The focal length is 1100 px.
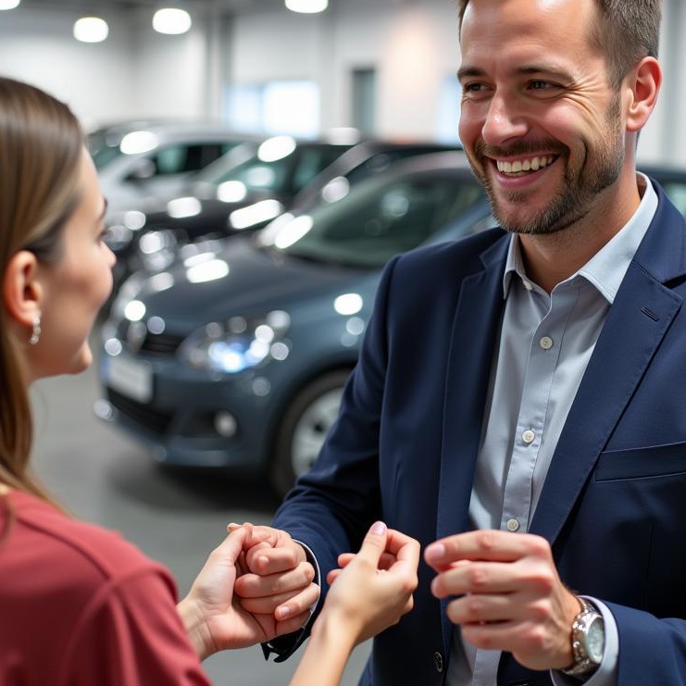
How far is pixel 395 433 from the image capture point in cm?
170

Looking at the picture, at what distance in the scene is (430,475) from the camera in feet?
5.39

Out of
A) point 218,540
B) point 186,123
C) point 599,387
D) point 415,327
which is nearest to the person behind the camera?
point 599,387

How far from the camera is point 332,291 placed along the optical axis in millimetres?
4753

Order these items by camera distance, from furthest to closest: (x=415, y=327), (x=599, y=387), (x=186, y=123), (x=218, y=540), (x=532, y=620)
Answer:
(x=186, y=123)
(x=218, y=540)
(x=415, y=327)
(x=599, y=387)
(x=532, y=620)

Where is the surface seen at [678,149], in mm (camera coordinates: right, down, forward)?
(3664, -2116, 12013)

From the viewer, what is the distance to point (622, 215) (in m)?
1.65

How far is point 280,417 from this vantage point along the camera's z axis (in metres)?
4.71

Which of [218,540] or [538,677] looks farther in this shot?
[218,540]

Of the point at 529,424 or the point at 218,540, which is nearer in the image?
the point at 529,424

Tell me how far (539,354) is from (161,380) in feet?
10.8

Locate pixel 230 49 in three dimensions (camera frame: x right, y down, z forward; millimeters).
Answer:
(-2018, -5286, 19640)

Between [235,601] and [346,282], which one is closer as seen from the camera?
[235,601]

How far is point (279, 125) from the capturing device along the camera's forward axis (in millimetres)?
19292

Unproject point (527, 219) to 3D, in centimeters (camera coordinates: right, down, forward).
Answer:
(27, -18, 159)

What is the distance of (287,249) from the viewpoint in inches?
211

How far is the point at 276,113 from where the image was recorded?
1925 centimetres

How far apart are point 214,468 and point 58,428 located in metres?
1.59

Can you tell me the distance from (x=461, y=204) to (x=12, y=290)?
14.1 ft

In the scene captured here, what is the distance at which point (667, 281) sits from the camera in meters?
1.53

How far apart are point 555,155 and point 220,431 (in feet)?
10.8

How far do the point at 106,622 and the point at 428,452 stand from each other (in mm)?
805

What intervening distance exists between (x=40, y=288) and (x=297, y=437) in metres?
3.75
